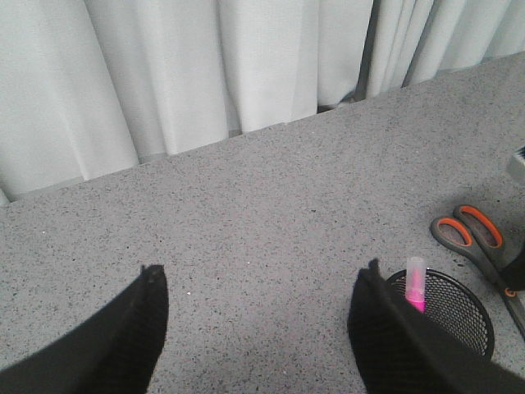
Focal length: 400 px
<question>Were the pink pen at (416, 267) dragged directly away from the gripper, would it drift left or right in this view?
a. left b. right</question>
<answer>b. right</answer>
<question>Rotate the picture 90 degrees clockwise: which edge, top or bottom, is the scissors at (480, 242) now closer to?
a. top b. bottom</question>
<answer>b. bottom</answer>
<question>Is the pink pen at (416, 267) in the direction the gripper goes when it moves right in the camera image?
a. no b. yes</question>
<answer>b. yes</answer>
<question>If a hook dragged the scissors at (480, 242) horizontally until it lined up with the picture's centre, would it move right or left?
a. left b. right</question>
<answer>a. left</answer>
